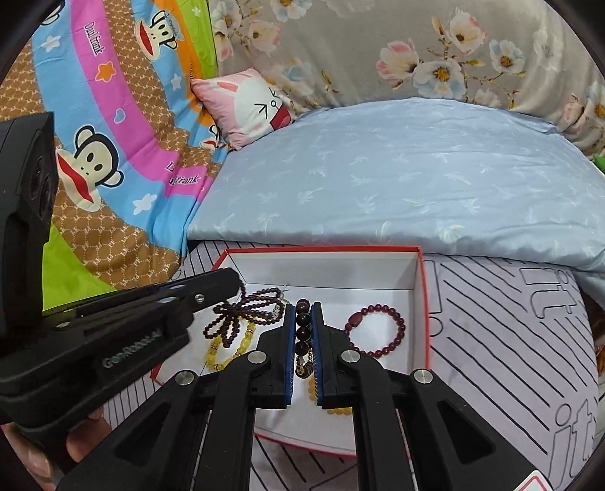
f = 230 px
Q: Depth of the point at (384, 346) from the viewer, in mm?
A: 206 mm.
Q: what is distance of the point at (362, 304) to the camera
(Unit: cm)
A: 25.2 cm.
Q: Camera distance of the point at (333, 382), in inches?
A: 2.8 in.
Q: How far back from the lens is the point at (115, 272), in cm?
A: 35.2 cm.
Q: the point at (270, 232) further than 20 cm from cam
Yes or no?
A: Yes.
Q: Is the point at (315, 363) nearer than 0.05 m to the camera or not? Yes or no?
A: No.
